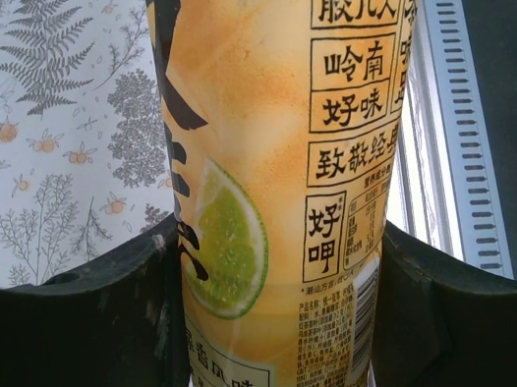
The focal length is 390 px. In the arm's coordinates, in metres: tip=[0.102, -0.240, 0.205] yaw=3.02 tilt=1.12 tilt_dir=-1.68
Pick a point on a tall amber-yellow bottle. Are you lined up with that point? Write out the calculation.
Tall amber-yellow bottle: pixel (281, 23)
Spot straight below the gripper: (279, 207)
Error right in the picture ≈ 0.004 m
Error up in the picture ≈ 0.017 m
Picture right, in the arm's axes = (cos(yaw), sin(yaw)) = (cos(3.02), sin(3.02)) = (-0.993, 0.121)
Picture up, in the arm's axes = (-sin(yaw), cos(yaw)) = (-0.121, -0.993)
Move = error right × picture right + error up × picture up = 0.004 × (-0.993, 0.121) + 0.017 × (-0.121, -0.993) = (-0.006, -0.016) m
Goal = tip + move = (0.102, -0.240) + (-0.006, -0.016) = (0.096, -0.256) m
Length of the move = √((-0.006)² + (-0.016)²) = 0.017 m
Lined up (within 0.02 m)? 0.017 < 0.02, so yes
